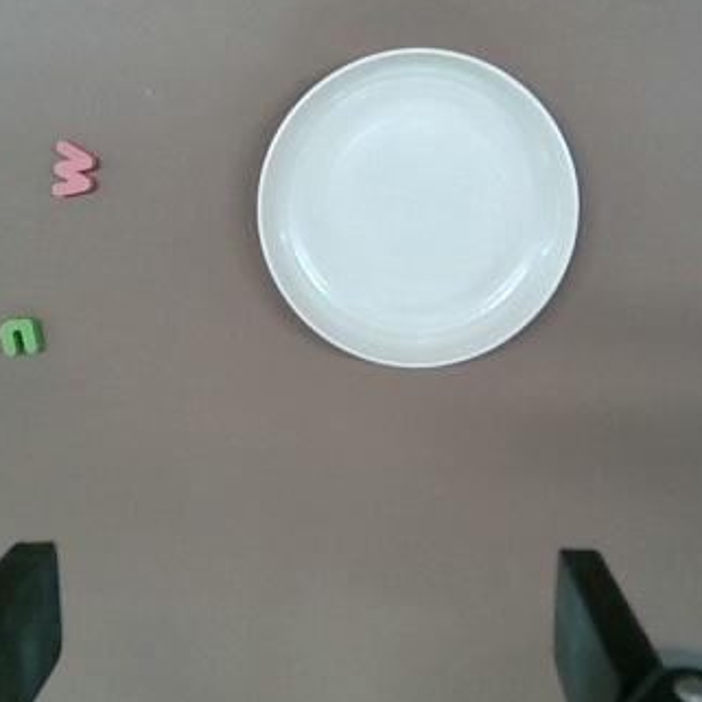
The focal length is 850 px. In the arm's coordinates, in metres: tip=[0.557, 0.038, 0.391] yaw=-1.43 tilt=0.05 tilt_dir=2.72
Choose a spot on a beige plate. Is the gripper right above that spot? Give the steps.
Beige plate: at (416, 208)
Spot straight below the gripper: (363, 258)
Gap right in the picture: about 0.035 m
Gap up in the picture: about 0.032 m
Picture right, in the arm's axes = (cos(yaw), sin(yaw)) = (cos(-1.43), sin(-1.43)) = (0.140, -0.990)
Picture up, in the arm's axes = (-sin(yaw), cos(yaw)) = (0.990, 0.140)
Move = gap right * picture right + gap up * picture up = 0.035 * (0.140, -0.990) + 0.032 * (0.990, 0.140) = (0.037, -0.030) m
Target = tip + move = (0.557, 0.038) + (0.037, -0.030) = (0.594, 0.008) m
Length of the move = sqrt(0.037^2 + (-0.030)^2) = 0.048 m
Lined up (within 0.02 m)? 0.048 >= 0.02, so no
